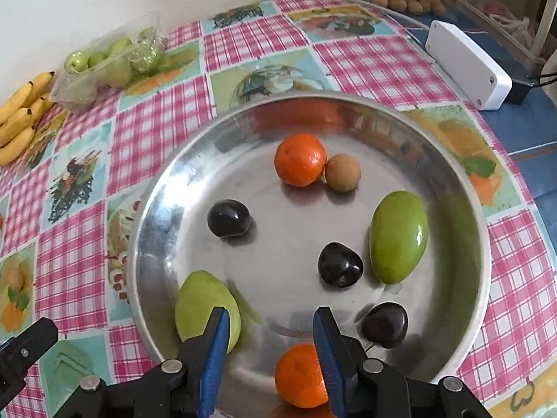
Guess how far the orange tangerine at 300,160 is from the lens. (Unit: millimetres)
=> 172 mm
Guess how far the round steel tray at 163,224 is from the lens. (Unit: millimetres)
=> 189 mm
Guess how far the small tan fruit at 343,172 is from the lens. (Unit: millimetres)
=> 174 mm
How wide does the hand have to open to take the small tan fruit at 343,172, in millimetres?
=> 25 mm
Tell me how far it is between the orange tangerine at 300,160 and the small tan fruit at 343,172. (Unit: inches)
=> 1.2 in
